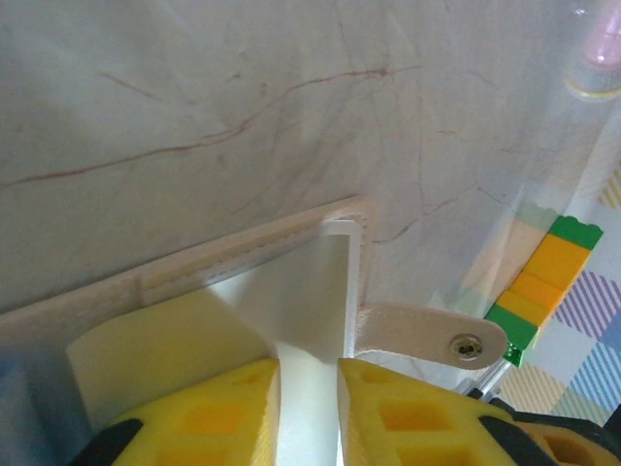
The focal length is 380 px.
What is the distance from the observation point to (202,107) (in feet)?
0.18

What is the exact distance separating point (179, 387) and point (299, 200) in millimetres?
44

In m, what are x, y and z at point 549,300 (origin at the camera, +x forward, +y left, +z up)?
(0.277, -0.180, -0.049)

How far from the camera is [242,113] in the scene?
0.198 feet

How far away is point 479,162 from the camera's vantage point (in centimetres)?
13.8

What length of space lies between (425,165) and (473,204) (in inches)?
2.17

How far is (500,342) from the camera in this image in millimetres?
123

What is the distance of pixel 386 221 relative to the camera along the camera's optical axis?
0.11 metres

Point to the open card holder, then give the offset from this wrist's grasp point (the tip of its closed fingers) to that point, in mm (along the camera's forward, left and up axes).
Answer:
(244, 254), offset (-20, 12, 31)

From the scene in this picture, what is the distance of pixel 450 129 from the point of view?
0.11 metres

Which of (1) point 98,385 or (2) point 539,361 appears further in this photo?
(2) point 539,361

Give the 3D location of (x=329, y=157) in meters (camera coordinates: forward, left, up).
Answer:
(0.080, -0.005, 0.016)

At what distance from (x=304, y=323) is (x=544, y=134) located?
158 mm

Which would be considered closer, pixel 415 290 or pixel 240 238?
pixel 240 238

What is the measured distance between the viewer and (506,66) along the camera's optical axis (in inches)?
4.68

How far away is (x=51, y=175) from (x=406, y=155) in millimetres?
80

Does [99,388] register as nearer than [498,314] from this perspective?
Yes

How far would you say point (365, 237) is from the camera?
0.342 feet
